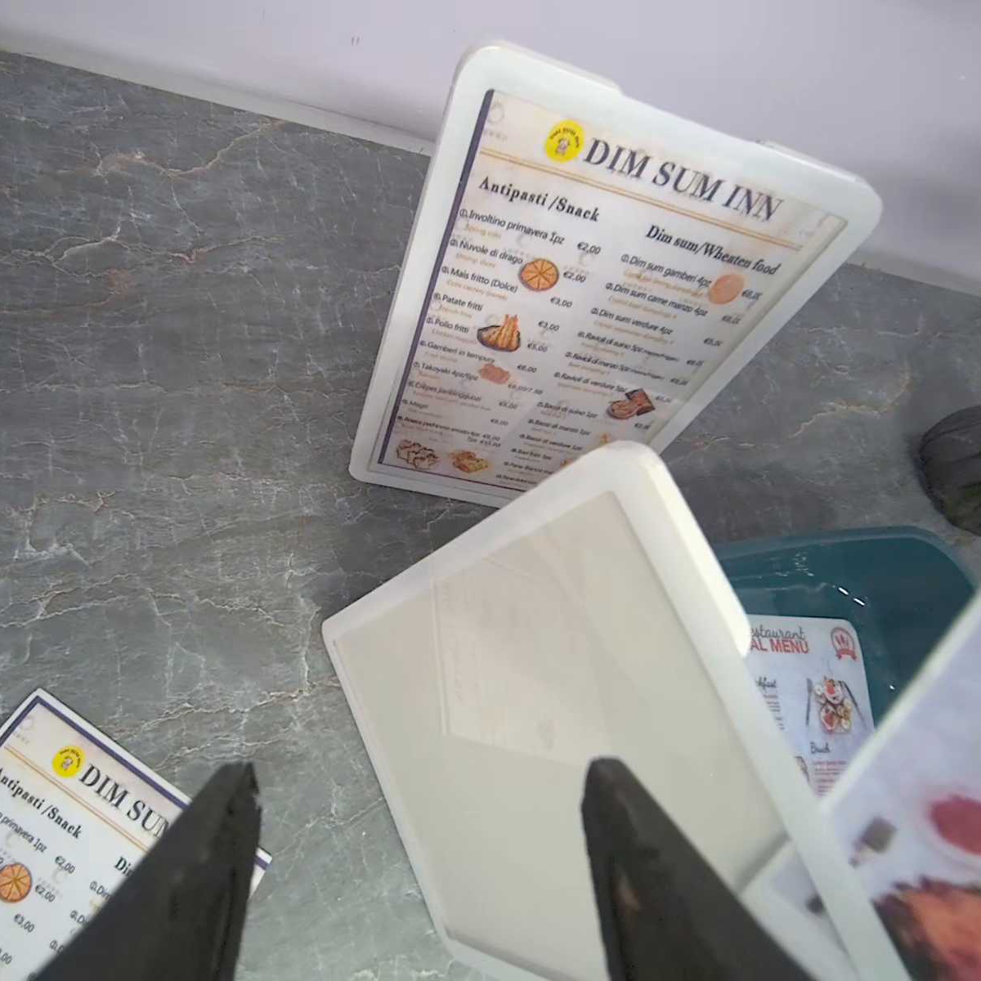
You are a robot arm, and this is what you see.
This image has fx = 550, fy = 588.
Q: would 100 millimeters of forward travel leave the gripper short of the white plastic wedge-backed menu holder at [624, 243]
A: yes
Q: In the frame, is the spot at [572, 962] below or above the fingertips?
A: below
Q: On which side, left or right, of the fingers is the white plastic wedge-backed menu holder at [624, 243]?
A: right
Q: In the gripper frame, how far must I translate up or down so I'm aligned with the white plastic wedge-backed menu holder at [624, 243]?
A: up 69 millimeters
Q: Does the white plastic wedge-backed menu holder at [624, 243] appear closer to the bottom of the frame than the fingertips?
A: no
